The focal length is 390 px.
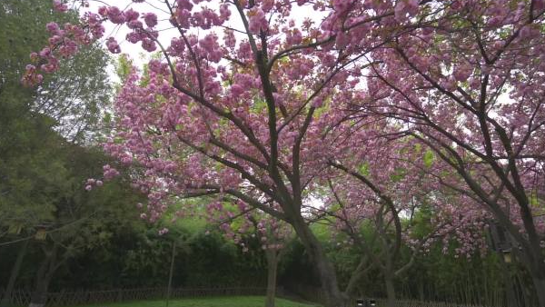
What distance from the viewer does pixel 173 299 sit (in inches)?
685

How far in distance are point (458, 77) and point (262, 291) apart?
18.9 metres

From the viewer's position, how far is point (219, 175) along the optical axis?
741 centimetres

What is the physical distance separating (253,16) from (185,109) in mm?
2419

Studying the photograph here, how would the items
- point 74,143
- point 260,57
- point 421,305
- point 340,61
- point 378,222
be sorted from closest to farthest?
point 260,57 → point 340,61 → point 378,222 → point 74,143 → point 421,305

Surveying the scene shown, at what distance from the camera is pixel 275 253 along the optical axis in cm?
1678

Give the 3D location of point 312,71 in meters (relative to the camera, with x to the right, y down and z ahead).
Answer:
(0.55, -1.14, 5.36)

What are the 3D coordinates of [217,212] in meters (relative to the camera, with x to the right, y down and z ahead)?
(-1.32, 1.41, 9.33)

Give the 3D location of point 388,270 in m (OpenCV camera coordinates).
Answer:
(2.24, 2.26, 7.38)

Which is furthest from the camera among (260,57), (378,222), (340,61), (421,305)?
(421,305)

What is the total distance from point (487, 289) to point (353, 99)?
12070mm

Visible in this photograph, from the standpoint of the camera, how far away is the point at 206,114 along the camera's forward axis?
5.06 meters

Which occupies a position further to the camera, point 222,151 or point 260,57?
point 222,151

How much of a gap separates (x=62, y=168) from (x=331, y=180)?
6069 millimetres

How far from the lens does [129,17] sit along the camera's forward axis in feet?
12.4

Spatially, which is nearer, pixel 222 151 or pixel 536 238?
pixel 536 238

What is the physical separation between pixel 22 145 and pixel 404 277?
1521 centimetres

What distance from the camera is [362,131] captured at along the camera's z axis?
710 centimetres

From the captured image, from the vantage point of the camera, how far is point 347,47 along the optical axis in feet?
13.3

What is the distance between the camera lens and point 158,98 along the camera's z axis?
24.1 feet

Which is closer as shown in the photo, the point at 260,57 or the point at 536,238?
the point at 260,57

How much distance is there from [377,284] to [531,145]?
12.7m

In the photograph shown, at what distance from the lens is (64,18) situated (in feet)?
31.0
